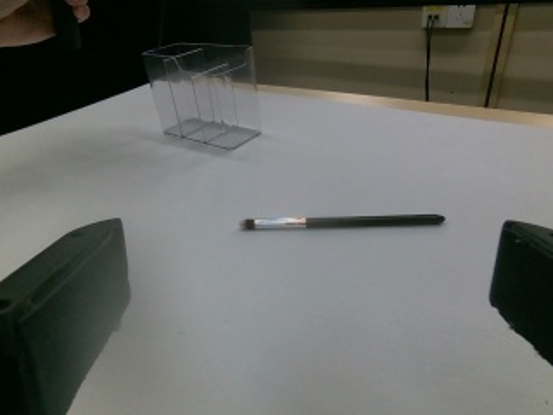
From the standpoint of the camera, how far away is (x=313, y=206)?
0.315 m

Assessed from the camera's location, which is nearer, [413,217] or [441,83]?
[413,217]

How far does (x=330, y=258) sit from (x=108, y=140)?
367mm

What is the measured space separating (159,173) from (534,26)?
139.0cm

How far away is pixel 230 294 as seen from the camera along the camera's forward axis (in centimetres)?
24.0

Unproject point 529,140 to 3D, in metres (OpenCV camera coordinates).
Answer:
(0.252, -0.066, 0.373)

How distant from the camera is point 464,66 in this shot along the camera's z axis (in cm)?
137.9

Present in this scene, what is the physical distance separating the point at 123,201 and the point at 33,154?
212 mm

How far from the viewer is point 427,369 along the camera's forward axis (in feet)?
0.603

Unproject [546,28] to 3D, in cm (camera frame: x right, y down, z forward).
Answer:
(87.4, -57.8, 120.9)

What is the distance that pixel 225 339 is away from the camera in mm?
211

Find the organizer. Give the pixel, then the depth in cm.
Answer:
(203, 95), 40.4 cm

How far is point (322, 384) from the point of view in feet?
0.601

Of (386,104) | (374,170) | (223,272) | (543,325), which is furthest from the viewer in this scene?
(386,104)

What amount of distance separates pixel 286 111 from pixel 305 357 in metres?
0.380

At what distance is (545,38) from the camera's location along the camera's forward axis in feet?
4.021

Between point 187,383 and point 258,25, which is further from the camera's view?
point 258,25

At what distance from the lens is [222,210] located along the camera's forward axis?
0.323 meters
